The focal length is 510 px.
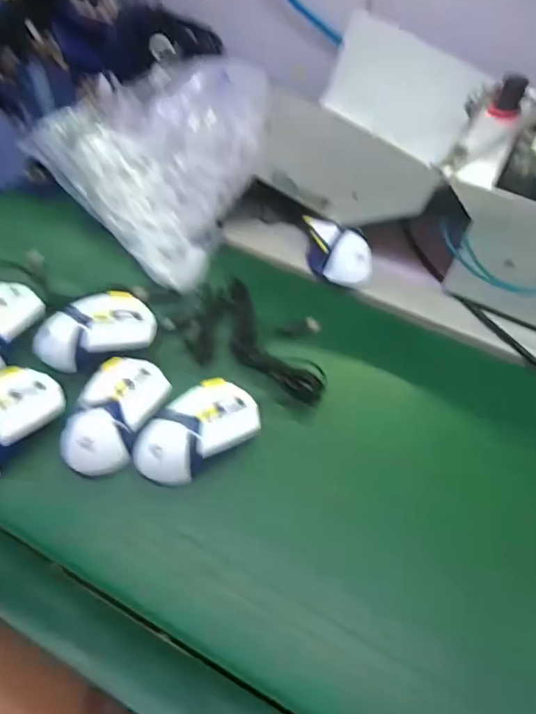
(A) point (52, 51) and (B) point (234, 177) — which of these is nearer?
(B) point (234, 177)

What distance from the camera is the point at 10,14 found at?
2.176 feet

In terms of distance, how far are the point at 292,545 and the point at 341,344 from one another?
1.026 feet

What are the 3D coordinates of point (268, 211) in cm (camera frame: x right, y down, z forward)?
(0.0, -19.4, 67.7)

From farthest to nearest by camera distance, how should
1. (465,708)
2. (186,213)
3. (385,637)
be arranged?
(186,213)
(385,637)
(465,708)

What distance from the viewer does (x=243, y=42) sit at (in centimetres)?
105.4

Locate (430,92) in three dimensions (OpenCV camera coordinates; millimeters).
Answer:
(223, -362, 697)

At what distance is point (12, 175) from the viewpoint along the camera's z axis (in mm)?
732

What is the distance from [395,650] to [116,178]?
1.982ft

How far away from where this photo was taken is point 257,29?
104.1 centimetres

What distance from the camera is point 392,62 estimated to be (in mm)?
691

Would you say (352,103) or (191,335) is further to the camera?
(352,103)

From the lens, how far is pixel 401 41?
2.219 ft

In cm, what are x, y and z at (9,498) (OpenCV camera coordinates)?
(-24.0, 13.1, 47.1)

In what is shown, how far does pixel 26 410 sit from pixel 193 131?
1.219 ft

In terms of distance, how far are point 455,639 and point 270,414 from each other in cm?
27.3

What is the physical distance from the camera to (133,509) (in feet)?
1.568

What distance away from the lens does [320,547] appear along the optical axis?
1.717ft

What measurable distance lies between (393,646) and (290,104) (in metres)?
0.552

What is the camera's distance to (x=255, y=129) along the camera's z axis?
0.590 metres

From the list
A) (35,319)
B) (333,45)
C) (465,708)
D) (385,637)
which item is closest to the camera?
(465,708)

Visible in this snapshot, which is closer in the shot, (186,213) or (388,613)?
(388,613)

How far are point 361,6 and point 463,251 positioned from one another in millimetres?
375
